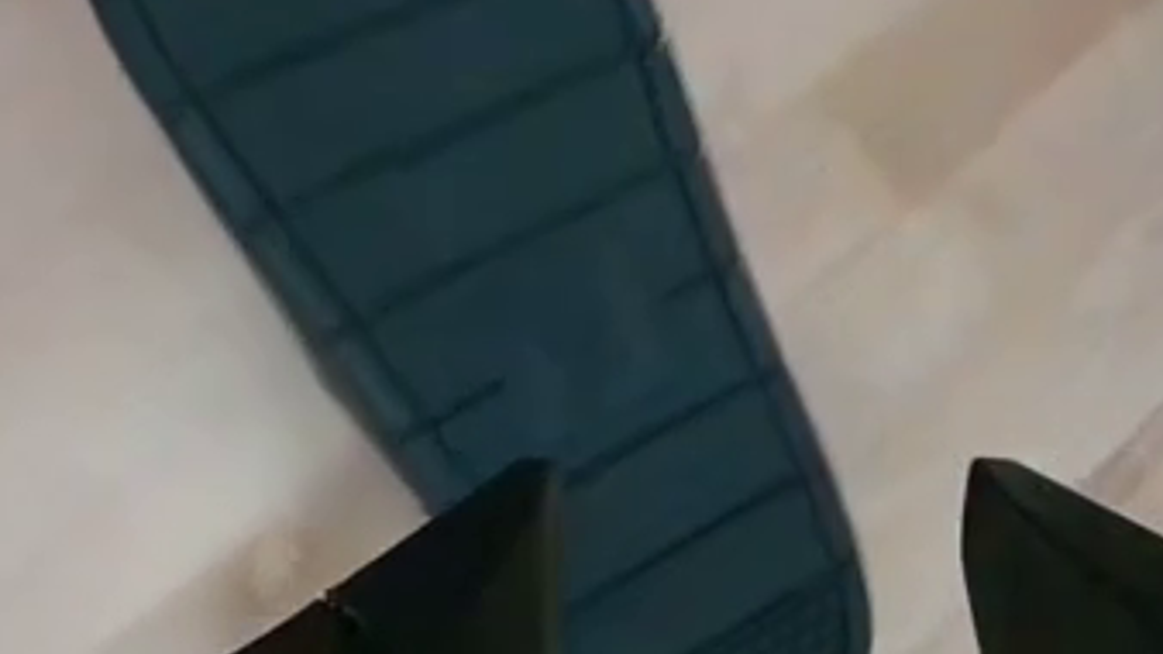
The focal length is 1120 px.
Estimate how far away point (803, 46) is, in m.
0.34
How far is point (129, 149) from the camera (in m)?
0.30
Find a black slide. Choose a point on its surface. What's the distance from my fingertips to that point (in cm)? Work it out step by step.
Where the fingertips would meet: pixel (731, 504), depth ≈ 11.0 cm
Black slide: pixel (369, 1), depth ≈ 22.8 cm
Forward = object depth - fingertip depth = 22.8 - 11.0 = 11.8 cm
Right of the fingertips ≈ -6.3 cm
Down from the fingertips ≈ -8.2 cm
Total distance = sqrt(forward^2 + right^2 + down^2) = sqrt(11.8^2 + (-6.3)^2 + (-8.2)^2) = 15.7 cm
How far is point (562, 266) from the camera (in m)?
0.24
